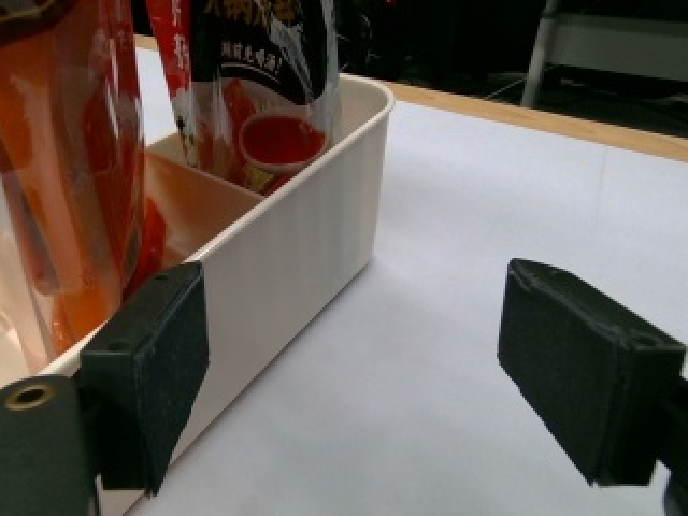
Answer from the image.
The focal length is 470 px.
If I'm looking through this camera, how far away is the dark packet @ <267, 74>?

182 millimeters

At what distance from the camera does point <375, 280> appear?

249 millimeters

Could you work out the distance between point <622, 353> and the dark packet @ <267, 74>?

158 millimeters

Which one is farther, camera-wise: point <299, 428> or point <622, 353>?

Point <299, 428>

please estimate depth for point <158, 181>

246 millimeters

Tell me how far into the scene point <594, 235> sits, measured from the camera.

273 millimeters

